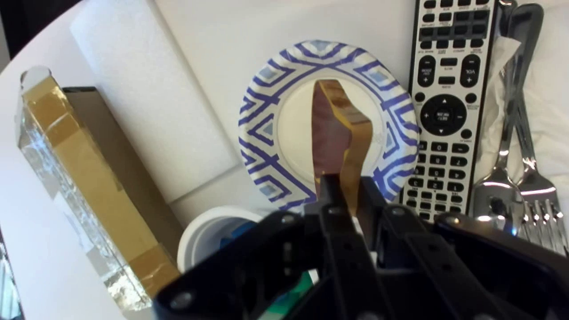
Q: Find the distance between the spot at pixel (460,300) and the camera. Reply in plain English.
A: From where the picture was taken, the spot at pixel (460,300) is about 75 millimetres away.
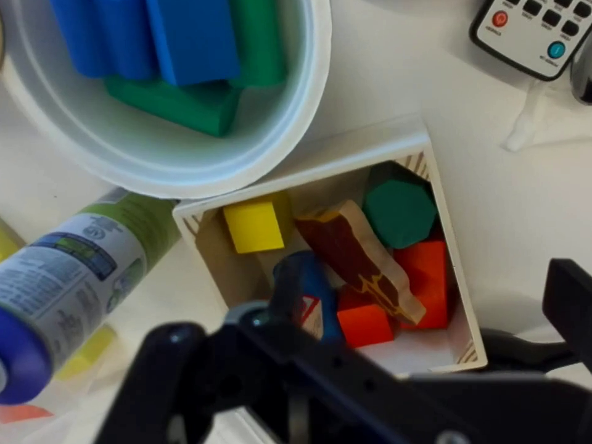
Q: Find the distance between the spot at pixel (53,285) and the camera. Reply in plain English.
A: From where the picture was taken, the spot at pixel (53,285) is about 195 millimetres away.
